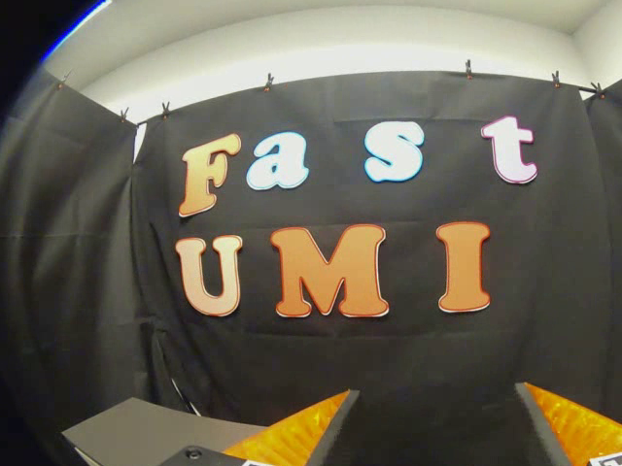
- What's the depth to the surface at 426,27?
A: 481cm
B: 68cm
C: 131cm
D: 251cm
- C
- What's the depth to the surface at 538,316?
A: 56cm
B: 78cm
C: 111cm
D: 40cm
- B
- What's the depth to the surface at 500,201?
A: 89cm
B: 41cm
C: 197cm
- A
